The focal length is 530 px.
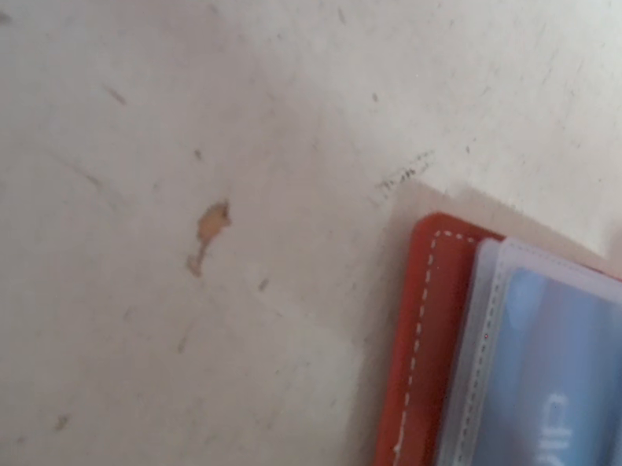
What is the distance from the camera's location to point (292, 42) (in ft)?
0.30

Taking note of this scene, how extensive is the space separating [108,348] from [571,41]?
4.17 inches

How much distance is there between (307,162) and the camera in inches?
3.61

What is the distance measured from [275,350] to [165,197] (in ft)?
0.09

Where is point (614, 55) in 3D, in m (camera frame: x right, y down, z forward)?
(0.072, -0.041, 0.119)

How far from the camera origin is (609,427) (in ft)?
0.34

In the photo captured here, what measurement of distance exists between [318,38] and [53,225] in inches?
1.78

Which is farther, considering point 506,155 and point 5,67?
point 506,155

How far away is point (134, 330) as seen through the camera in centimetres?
8.3

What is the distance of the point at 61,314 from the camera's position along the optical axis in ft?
0.26

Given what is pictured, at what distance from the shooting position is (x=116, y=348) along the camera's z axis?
8.2 cm

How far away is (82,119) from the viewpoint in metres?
0.08

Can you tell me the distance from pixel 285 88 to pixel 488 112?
0.135 feet

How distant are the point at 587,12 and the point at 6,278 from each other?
0.12m

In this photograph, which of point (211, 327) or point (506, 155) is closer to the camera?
point (211, 327)

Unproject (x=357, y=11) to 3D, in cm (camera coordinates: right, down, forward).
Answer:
(0.9, -3.4, 9.5)

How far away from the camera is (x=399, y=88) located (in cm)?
9.7

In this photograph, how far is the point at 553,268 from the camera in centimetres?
9.7

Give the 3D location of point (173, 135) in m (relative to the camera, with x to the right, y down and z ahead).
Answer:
(-0.017, -0.012, 0.085)

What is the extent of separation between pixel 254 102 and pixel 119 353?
1.53 inches
